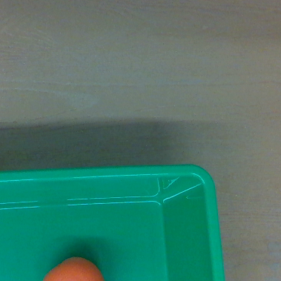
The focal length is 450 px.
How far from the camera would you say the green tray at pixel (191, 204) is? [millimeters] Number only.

489

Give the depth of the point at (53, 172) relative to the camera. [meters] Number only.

0.438

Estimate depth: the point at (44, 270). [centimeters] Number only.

54.4

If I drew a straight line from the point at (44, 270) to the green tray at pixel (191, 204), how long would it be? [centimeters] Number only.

19.9

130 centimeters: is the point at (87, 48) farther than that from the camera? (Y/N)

N

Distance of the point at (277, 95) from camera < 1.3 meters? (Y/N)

Y

